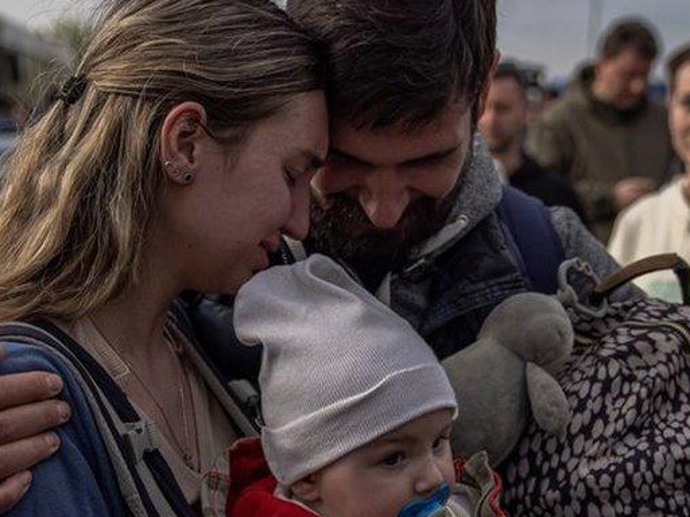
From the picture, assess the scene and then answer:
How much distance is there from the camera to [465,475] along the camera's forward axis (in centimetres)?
172

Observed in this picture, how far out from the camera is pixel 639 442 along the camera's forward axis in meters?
1.73

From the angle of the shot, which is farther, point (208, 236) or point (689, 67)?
point (689, 67)

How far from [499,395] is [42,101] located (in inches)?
26.2

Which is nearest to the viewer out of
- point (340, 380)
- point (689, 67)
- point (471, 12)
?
point (340, 380)

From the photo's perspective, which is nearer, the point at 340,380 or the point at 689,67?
the point at 340,380

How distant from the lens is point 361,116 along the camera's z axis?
1.81 m

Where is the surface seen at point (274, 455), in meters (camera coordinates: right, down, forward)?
(-0.08, 0.22, 1.63)

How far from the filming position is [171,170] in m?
1.60

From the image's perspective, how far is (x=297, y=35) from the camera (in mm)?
1717

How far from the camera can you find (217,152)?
162 cm

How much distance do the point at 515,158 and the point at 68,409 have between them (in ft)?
12.8

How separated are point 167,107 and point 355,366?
1.16ft

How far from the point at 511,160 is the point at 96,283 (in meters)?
3.75

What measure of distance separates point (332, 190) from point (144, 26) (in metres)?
0.40

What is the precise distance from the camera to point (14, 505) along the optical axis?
140cm

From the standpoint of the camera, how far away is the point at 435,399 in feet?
5.31

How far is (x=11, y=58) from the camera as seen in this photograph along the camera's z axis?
1735 cm

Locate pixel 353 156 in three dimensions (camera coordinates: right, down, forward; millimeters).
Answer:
(11, -132, 1883)

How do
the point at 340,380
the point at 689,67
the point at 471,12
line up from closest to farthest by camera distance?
the point at 340,380, the point at 471,12, the point at 689,67

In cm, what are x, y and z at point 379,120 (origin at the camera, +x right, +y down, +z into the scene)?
(4, -17, 181)

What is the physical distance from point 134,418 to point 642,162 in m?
4.86
